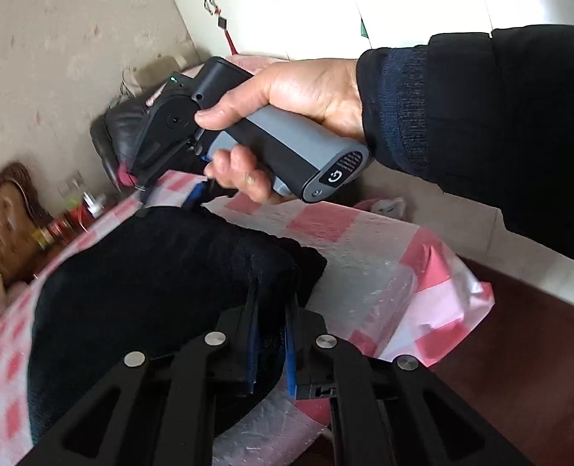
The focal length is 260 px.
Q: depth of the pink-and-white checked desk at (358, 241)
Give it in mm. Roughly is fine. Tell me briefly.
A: Close to 202 millimetres.
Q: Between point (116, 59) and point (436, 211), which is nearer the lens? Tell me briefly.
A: Point (436, 211) is nearer.
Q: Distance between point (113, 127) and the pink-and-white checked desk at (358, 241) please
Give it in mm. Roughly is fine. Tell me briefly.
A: Somewhere around 1328 millimetres.
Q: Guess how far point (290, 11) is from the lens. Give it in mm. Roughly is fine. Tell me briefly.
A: I'd say 734 millimetres.
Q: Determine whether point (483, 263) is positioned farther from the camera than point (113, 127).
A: no
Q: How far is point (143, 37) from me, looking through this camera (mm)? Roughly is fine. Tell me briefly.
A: Maybe 1105 millimetres.
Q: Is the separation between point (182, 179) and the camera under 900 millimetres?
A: yes
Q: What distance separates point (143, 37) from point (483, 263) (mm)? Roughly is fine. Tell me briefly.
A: 2160 millimetres
